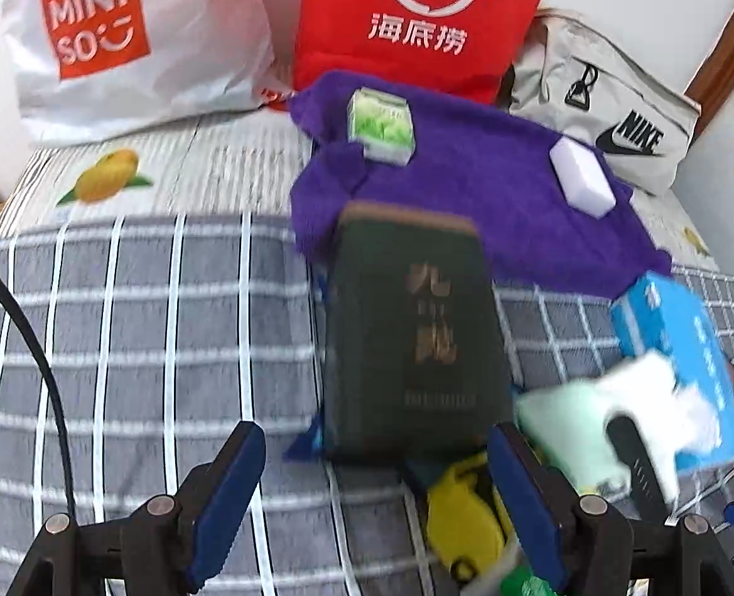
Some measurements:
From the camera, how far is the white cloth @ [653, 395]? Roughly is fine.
7 in.
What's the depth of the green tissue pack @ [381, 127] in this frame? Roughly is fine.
12 in.
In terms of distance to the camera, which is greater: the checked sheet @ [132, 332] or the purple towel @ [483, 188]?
The purple towel.
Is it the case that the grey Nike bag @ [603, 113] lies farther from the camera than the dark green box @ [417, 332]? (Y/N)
Y.
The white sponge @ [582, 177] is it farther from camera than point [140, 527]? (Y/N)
Y.
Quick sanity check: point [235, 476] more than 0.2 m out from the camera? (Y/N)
N.
